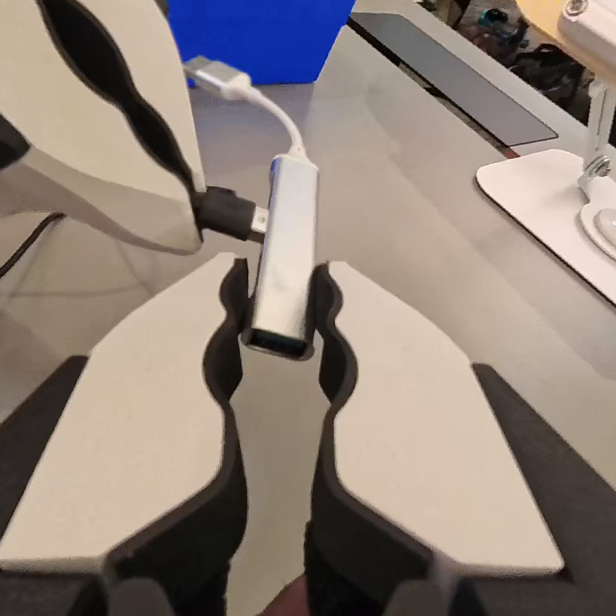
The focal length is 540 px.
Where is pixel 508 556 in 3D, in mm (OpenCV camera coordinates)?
(24, 29, 65)

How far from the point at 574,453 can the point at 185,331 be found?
6.6 centimetres

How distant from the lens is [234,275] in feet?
0.393

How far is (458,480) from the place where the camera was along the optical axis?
0.242 ft

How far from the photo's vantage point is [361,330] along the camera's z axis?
0.332 feet

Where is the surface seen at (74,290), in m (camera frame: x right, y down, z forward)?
(-0.108, -0.008, 0.243)

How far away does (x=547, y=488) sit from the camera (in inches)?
2.88

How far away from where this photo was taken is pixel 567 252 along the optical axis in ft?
1.304

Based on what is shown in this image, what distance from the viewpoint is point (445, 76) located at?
567 millimetres

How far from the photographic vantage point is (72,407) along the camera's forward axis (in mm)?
82

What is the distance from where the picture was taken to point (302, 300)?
0.424 feet

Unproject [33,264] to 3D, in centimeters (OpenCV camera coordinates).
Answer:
(-12.9, -2.0, 24.5)

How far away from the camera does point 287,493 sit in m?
0.213
